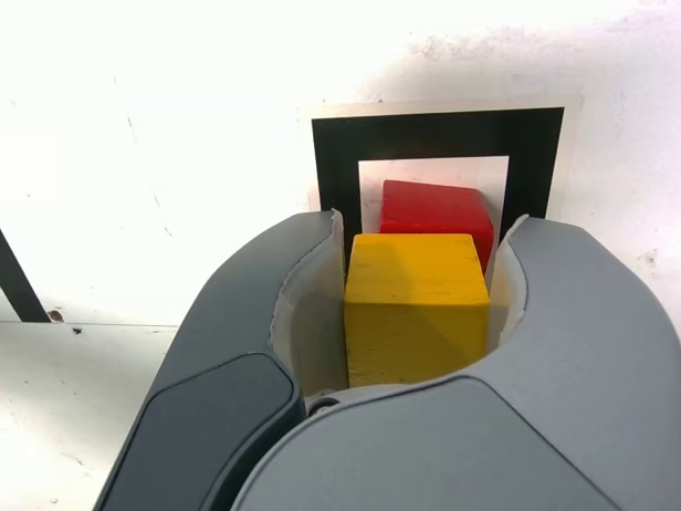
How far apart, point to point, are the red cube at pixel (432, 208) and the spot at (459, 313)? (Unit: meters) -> About 0.059 m.
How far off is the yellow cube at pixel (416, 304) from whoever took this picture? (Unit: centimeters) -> About 11.6 cm.
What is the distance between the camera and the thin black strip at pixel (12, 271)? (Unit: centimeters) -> About 23.6 cm.
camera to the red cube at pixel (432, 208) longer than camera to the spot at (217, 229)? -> No.
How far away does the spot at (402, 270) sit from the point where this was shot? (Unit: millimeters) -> About 129 mm.
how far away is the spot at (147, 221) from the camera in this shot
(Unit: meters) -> About 0.209 m.
